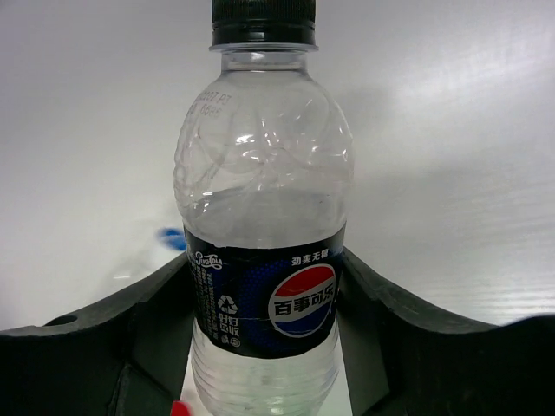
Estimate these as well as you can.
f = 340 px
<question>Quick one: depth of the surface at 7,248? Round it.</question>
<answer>Roughly 45 cm from the viewpoint.</answer>
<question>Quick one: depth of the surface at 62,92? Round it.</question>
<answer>Roughly 35 cm from the viewpoint.</answer>
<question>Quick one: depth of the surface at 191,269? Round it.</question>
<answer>Roughly 11 cm from the viewpoint.</answer>
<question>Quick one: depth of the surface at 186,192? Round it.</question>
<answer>Roughly 11 cm from the viewpoint.</answer>
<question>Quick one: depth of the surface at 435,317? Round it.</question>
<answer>Roughly 7 cm from the viewpoint.</answer>
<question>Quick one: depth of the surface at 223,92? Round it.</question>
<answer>Roughly 10 cm from the viewpoint.</answer>
